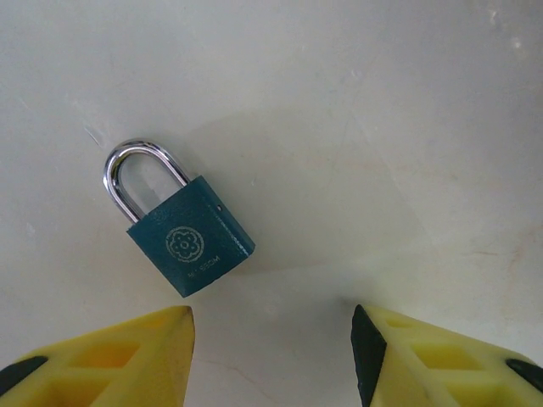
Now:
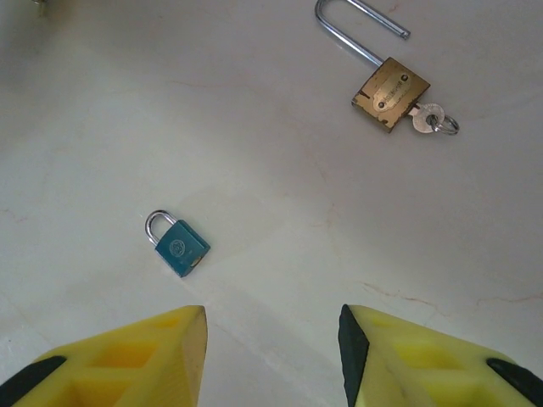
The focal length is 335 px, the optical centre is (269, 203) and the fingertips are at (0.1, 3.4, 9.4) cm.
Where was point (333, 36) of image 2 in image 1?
out of view
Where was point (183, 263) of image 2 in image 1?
[196, 277]
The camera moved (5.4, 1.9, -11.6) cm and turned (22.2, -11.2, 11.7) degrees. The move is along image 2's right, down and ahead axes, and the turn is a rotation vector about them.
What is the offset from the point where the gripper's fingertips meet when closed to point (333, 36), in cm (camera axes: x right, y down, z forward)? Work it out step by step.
In image 1: out of view, so can't triangulate
Depth by eye ≈ 18.7 cm
Right of the camera = (x - centre x) * depth / focal length = (333 - 269) * 18.7 / 335 = 3.6 cm
Down from the camera = (y - centre y) * depth / focal length = (36 - 203) * 18.7 / 335 = -9.3 cm
From the fingertips = (right, down, depth) - fingertips = (3.6, -9.3, 18.7) - (0.1, 3.4, 9.4) = (3.5, -12.7, 9.3) cm
Is that point where the fingertips would close? no
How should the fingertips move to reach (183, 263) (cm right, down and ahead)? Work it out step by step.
In image 1: (196, 277)
Lens distortion: small
Without the rotation = (196, 277) rotated by (-22.2, 11.2, -11.7) degrees = (290, 440)
Parallax in y = 440 - 263 = 177 px
Pixels from centre = 440 - 203 = 237 px
Depth = (focal length * move down - pixels from centre * move ahead) / parallax = (335 * 1.9 - 237 * (-11.6)) / 177 = (636.5 - (-2749.2)) / 177 = 3385.7 / 177 = 19.1 cm
Right of the camera = (x - centre x) * depth / focal length = (183 - 269) * 19.1 / 335 = -4.9 cm
Down from the camera = (y - centre y) * depth / focal length = (263 - 203) * 19.1 / 335 = 3.4 cm
From the fingertips = (right, down, depth) - fingertips = (-4.9, 3.4, 19.1) - (0.1, 3.4, 9.4) = (-5.0, 0.0, 9.7) cm
Is that point where the fingertips would close? no
